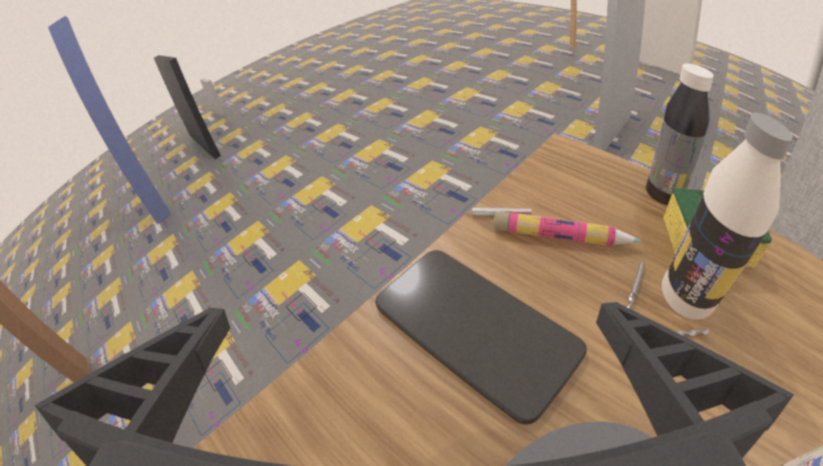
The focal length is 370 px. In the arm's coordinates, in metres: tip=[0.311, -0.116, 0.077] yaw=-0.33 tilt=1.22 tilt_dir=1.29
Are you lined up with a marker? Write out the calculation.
Marker: at (561, 229)
Where the gripper would land if lowered vertically: (451, 452)
Gap right in the image ≈ 0.107 m
Gap up in the image ≈ 0.165 m
Image right, in the arm's axes = (cos(yaw), sin(yaw)) = (cos(-0.33), sin(-0.33)) = (0.946, -0.324)
Image up, in the arm's axes = (-sin(yaw), cos(yaw)) = (0.324, 0.946)
Move = gap right * image right + gap up * image up = 0.107 * (0.946, -0.324) + 0.165 * (0.324, 0.946) = (0.155, 0.121) m
Target = tip + move = (0.311, -0.116) + (0.155, 0.121) = (0.466, 0.005) m
Distance to move = sqrt(0.155^2 + 0.121^2) = 0.197 m
Lined up (within 0.02 m)? 0.197 >= 0.02, so no
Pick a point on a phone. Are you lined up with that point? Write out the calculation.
Phone: at (483, 335)
Where the gripper would land if lowered vertically: (451, 452)
Gap right in the image ≈ 0.028 m
Gap up in the image ≈ 0.078 m
Image right, in the arm's axes = (cos(yaw), sin(yaw)) = (cos(-0.33), sin(-0.33)) = (0.946, -0.324)
Image up, in the arm's axes = (-sin(yaw), cos(yaw)) = (0.324, 0.946)
Move = gap right * image right + gap up * image up = 0.028 * (0.946, -0.324) + 0.078 * (0.324, 0.946) = (0.052, 0.065) m
Target = tip + move = (0.311, -0.116) + (0.052, 0.065) = (0.363, -0.051) m
Distance to move = sqrt(0.052^2 + 0.065^2) = 0.083 m
Lined up (within 0.02 m)? 0.083 >= 0.02, so no
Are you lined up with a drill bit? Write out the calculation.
Drill bit: at (636, 284)
Where the gripper would land if lowered vertically: (451, 452)
Gap right in the image ≈ 0.157 m
Gap up in the image ≈ 0.103 m
Image right, in the arm's axes = (cos(yaw), sin(yaw)) = (cos(-0.33), sin(-0.33)) = (0.946, -0.324)
Image up, in the arm's axes = (-sin(yaw), cos(yaw)) = (0.324, 0.946)
Move = gap right * image right + gap up * image up = 0.157 * (0.946, -0.324) + 0.103 * (0.324, 0.946) = (0.182, 0.047) m
Target = tip + move = (0.311, -0.116) + (0.182, 0.047) = (0.493, -0.069) m
Distance to move = sqrt(0.182^2 + 0.047^2) = 0.188 m
Lined up (within 0.02 m)? 0.188 >= 0.02, so no
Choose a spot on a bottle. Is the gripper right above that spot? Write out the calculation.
Bottle: at (729, 220)
Where the gripper would land if lowered vertically: (451, 452)
Gap right in the image ≈ 0.186 m
Gap up in the image ≈ 0.075 m
Image right, in the arm's axes = (cos(yaw), sin(yaw)) = (cos(-0.33), sin(-0.33)) = (0.946, -0.324)
Image up, in the arm's axes = (-sin(yaw), cos(yaw)) = (0.324, 0.946)
Move = gap right * image right + gap up * image up = 0.186 * (0.946, -0.324) + 0.075 * (0.324, 0.946) = (0.200, 0.011) m
Target = tip + move = (0.311, -0.116) + (0.200, 0.011) = (0.511, -0.105) m
Distance to move = sqrt(0.200^2 + 0.011^2) = 0.200 m
Lined up (within 0.02 m)? 0.200 >= 0.02, so no
